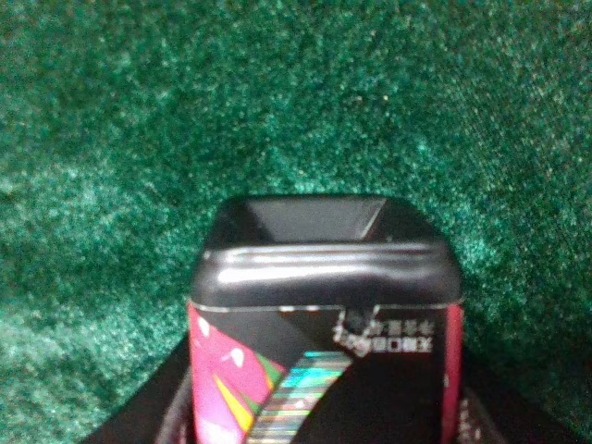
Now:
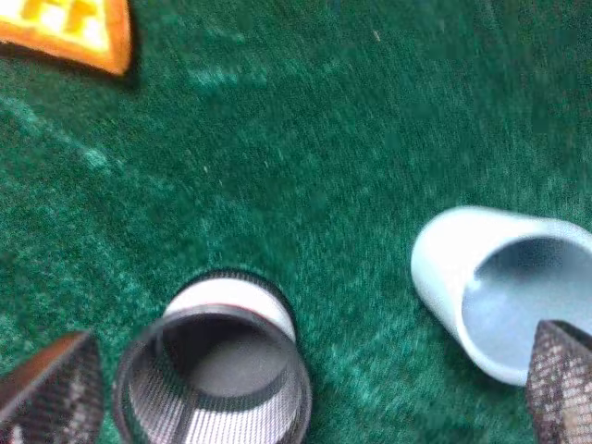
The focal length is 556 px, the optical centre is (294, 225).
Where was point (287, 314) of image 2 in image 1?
out of view
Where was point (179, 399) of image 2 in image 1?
out of view
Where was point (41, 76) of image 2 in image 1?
out of view
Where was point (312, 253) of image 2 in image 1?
out of view
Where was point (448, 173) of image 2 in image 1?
out of view
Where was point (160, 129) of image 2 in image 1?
out of view
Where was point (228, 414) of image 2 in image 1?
out of view
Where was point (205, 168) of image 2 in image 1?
out of view
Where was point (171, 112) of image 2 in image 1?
out of view
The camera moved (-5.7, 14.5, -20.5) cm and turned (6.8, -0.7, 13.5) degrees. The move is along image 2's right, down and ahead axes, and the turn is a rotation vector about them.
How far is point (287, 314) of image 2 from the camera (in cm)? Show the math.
Same point in image 1: out of view, so can't triangulate
Depth by eye ≈ 31.7 cm
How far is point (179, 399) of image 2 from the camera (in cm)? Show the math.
Same point in image 1: out of view, so can't triangulate
Depth by eye ≈ 31.1 cm
